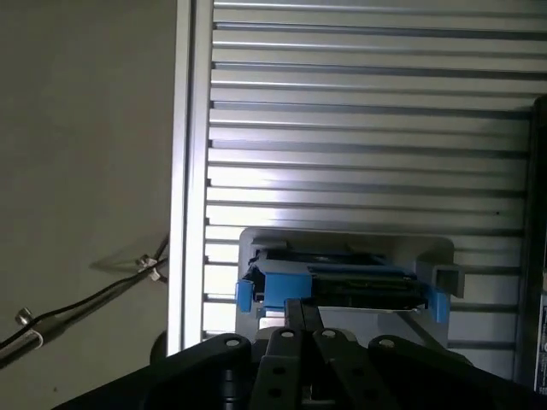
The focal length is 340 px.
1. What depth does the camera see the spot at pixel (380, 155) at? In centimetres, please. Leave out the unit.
35.0
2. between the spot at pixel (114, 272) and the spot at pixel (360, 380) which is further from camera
spot at pixel (114, 272)
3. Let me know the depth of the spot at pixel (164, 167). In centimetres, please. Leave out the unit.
114.9
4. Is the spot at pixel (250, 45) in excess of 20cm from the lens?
yes
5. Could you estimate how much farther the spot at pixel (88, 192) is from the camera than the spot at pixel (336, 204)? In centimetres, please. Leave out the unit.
80.9
